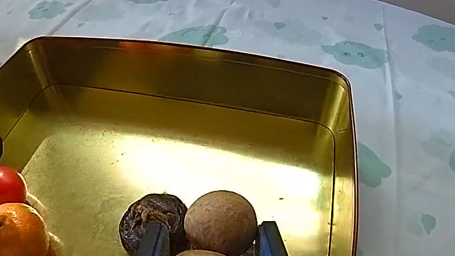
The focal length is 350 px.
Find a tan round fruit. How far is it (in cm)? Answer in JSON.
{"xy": [220, 222], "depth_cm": 11.3}
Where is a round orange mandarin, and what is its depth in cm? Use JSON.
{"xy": [12, 239], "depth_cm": 15.3}
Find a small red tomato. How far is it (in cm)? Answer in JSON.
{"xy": [3, 187], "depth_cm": 18.0}
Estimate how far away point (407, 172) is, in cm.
21.4
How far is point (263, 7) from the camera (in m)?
0.362
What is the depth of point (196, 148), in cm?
23.2
